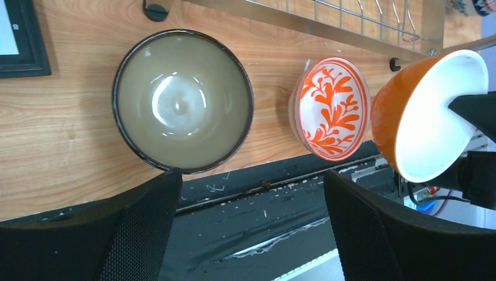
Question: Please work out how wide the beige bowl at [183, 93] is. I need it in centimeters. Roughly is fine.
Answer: My estimate is 11 centimeters.

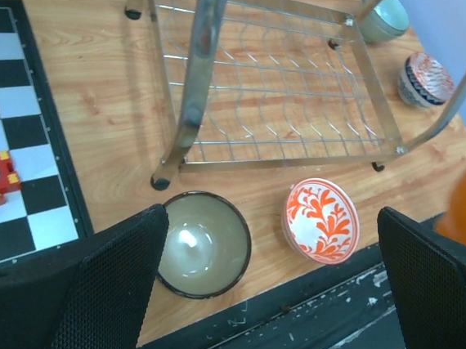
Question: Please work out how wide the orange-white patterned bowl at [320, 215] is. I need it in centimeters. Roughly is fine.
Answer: My estimate is 11 centimeters.

